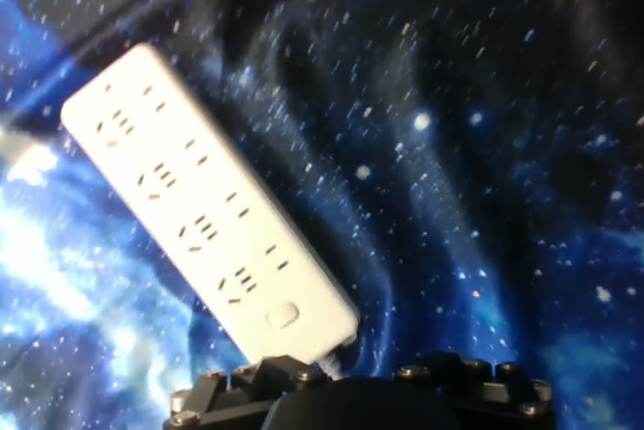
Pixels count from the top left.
Estimate the camera's range to the strip. Give it in millimeters. Roughly is fine. Number only.
344
Before I do anything, I need to know how wide the strip is. Give it in millimeters. Roughly is fine. Number only.
77
real length of the strip in millimeters? Roughly is fine. Number only.
227
How much distance lies between the small pale button near (x=283, y=315) and the strip near (x=199, y=202), point to point in millimeters? Roughly is fine. Number only.
90
